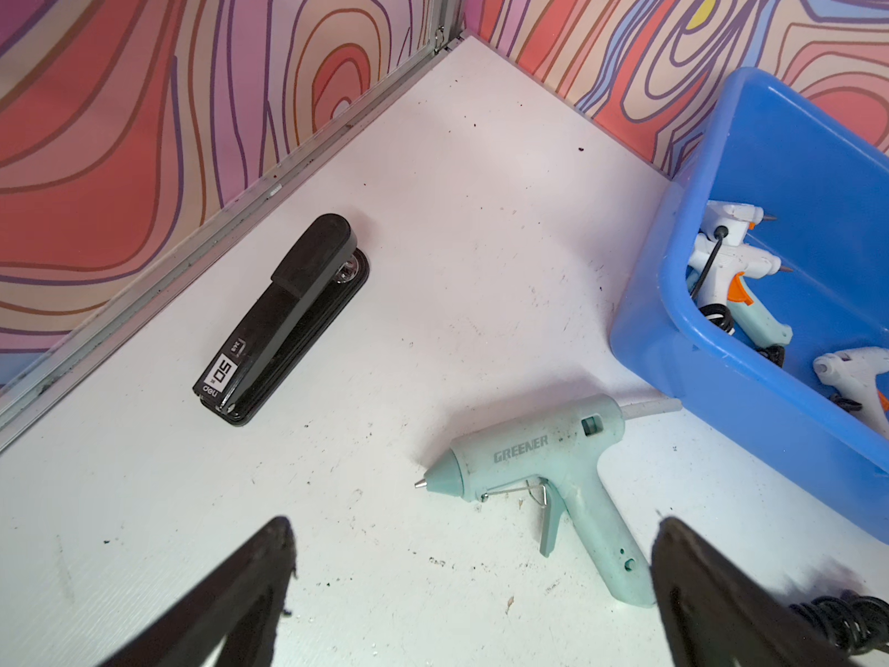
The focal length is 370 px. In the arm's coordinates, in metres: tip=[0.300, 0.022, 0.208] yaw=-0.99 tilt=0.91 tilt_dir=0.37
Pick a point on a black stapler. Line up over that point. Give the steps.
Black stapler: at (323, 269)
Where the gripper would land: (402, 515)
Error right in the picture ≈ -0.070 m
Error up in the picture ≈ 0.146 m
Picture right, in the arm's axes = (cos(yaw), sin(yaw)) = (cos(-0.99), sin(-0.99)) = (0.549, -0.836)
Picture up, in the arm's axes = (-sin(yaw), cos(yaw)) = (0.836, 0.549)
Move = error right × picture right + error up × picture up = -0.070 × (0.549, -0.836) + 0.146 × (0.836, 0.549) = (0.084, 0.139) m
Target = tip + move = (0.300, 0.022) + (0.084, 0.139) = (0.384, 0.161) m
Length of the move = √(0.084² + 0.139²) = 0.162 m
Lined up before moving (within 0.02 m)? 0.162 ≥ 0.02, so no
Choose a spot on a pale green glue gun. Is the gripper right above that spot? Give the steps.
Pale green glue gun: at (549, 446)
Where the gripper would land: (402, 515)
Error right in the picture ≈ 0.100 m
Error up in the picture ≈ 0.043 m
Picture right, in the arm's axes = (cos(yaw), sin(yaw)) = (cos(-0.99), sin(-0.99)) = (0.549, -0.836)
Picture up, in the arm's axes = (-sin(yaw), cos(yaw)) = (0.836, 0.549)
Move = error right × picture right + error up × picture up = 0.100 × (0.549, -0.836) + 0.043 × (0.836, 0.549) = (0.091, -0.060) m
Target = tip + move = (0.300, 0.022) + (0.091, -0.060) = (0.391, -0.038) m
Length of the move = √(0.091² + (-0.060)²) = 0.109 m
Lined up (within 0.02 m)? 0.109 ≥ 0.02, so no
